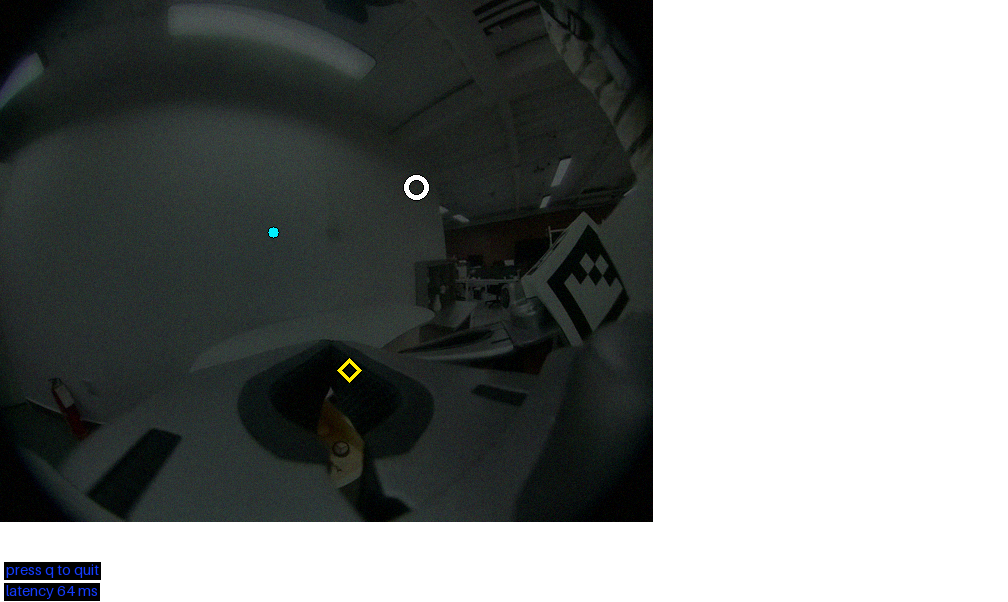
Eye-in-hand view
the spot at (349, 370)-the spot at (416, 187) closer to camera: the spot at (349, 370)
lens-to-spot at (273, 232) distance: 35in
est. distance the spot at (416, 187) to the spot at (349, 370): 86in
